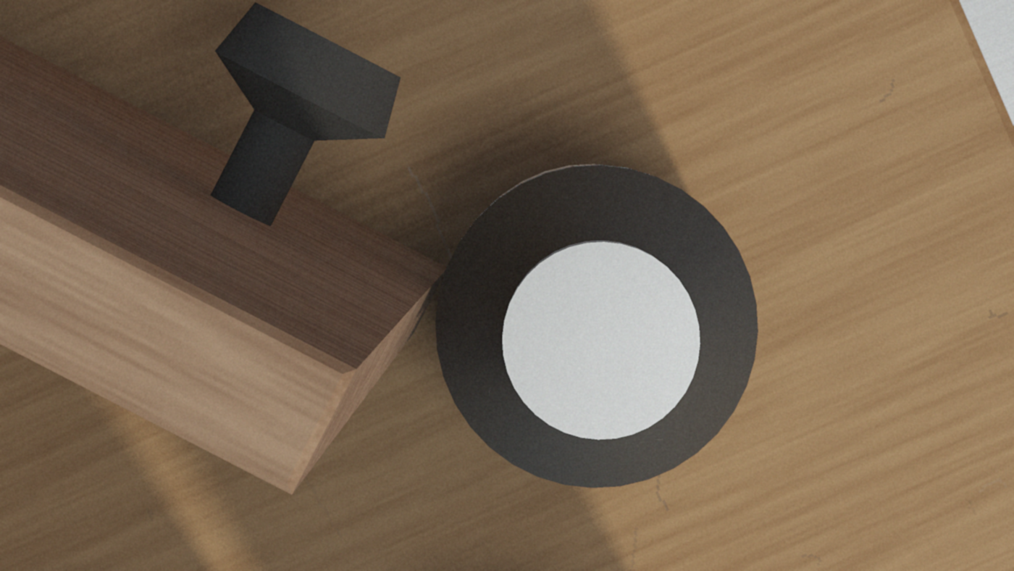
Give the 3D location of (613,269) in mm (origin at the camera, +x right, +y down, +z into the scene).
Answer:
(16, -2, 596)

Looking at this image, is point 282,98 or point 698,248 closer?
point 282,98

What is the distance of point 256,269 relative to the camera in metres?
0.460

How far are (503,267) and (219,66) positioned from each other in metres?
0.149

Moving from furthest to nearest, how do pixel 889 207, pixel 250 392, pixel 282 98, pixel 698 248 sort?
pixel 889 207 → pixel 698 248 → pixel 282 98 → pixel 250 392

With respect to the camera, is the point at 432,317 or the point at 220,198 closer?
the point at 220,198

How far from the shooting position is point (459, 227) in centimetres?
76.0

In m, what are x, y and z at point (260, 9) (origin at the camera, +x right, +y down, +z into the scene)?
(-0.036, -0.040, 0.566)

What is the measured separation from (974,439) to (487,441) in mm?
148

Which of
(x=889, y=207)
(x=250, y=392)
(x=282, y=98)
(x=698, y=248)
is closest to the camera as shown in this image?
(x=250, y=392)

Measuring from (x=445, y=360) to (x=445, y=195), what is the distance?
0.392 feet

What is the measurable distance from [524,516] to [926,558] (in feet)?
0.257

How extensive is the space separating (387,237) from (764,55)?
81 mm

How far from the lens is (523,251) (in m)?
0.625

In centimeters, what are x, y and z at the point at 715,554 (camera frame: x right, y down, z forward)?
(4.1, 5.2, 76.2)

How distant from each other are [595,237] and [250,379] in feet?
0.773

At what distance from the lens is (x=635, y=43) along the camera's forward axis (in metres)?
0.759

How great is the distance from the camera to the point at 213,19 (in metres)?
0.759

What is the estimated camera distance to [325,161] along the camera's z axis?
760mm

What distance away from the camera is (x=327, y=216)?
70.7cm

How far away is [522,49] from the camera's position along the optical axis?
759 mm

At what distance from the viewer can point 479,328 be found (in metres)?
0.629
